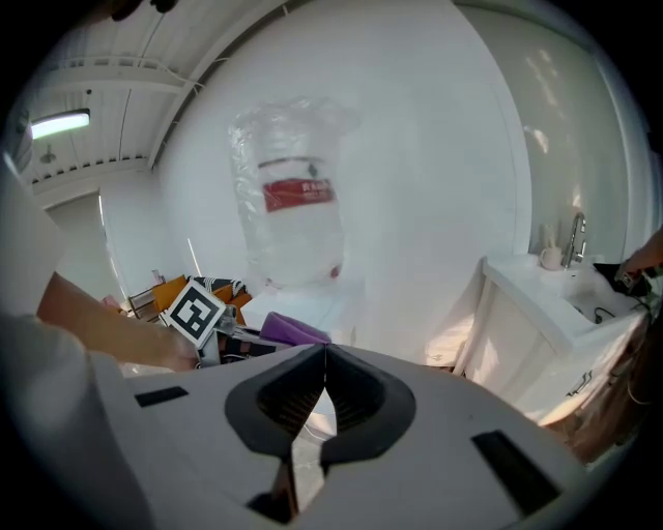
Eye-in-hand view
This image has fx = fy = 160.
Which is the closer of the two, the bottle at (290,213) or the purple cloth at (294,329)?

Looks like the purple cloth.

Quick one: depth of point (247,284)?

Approximately 1242 millimeters.

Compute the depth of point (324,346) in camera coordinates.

The camera is 100 millimeters from point (324,346).

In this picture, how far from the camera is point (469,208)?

It's about 478 millimeters away.

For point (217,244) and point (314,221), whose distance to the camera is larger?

Point (217,244) is deeper.

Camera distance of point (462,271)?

567 millimeters from the camera.

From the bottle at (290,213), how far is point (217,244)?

I'd say 1364 millimeters.

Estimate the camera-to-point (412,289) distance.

That's 682 millimeters.

